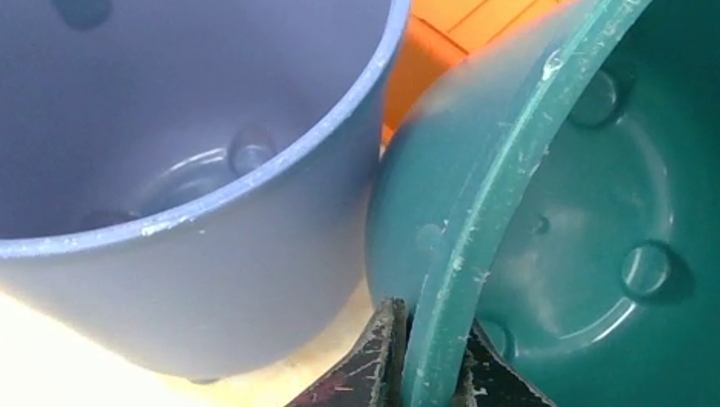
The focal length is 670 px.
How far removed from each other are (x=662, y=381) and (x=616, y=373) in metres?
0.016

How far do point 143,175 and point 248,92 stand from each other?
0.089 m

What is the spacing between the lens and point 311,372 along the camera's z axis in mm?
458

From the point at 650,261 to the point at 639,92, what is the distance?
0.062m

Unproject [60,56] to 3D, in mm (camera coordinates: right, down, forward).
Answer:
(-164, -81, 395)

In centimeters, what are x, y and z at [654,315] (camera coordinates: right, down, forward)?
(10.7, 4.1, 22.8)

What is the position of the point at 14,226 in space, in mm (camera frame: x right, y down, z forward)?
(-178, 13, 371)

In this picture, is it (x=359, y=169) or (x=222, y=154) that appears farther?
(x=222, y=154)

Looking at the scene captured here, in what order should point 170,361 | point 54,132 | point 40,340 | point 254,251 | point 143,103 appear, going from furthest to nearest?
point 40,340 → point 143,103 → point 54,132 → point 170,361 → point 254,251

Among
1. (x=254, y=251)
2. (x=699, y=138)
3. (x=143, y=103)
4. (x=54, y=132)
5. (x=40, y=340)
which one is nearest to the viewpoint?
(x=699, y=138)

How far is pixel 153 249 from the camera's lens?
0.689 feet

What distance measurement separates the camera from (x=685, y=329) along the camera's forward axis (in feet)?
0.731

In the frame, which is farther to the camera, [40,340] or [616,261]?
[40,340]

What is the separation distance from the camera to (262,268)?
0.850 feet

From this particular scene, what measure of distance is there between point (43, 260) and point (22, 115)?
21.0 centimetres

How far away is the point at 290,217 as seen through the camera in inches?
9.38

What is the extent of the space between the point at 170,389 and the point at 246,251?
0.843ft

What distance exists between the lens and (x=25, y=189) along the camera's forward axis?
15.15 inches

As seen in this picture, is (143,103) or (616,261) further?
(143,103)

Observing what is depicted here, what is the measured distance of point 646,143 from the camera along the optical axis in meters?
0.222

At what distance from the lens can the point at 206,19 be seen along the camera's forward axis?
0.415 meters

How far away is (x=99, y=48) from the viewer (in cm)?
40.9

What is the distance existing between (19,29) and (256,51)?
12.5cm
